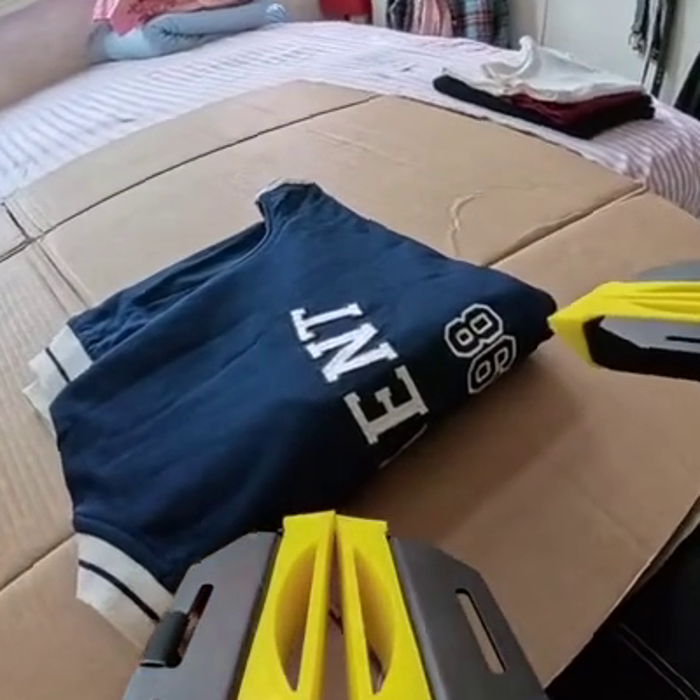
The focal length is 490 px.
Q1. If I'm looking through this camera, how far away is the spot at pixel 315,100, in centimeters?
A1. 93.8 cm from the camera.

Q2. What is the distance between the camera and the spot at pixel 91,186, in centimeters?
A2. 73.2 cm or so.

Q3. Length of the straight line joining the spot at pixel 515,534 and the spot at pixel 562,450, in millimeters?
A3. It's about 78 mm.

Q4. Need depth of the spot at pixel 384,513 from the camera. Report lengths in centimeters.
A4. Close to 28.7 cm.

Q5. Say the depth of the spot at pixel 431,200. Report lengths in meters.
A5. Maybe 0.586 m.

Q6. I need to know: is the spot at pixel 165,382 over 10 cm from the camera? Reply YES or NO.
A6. YES.

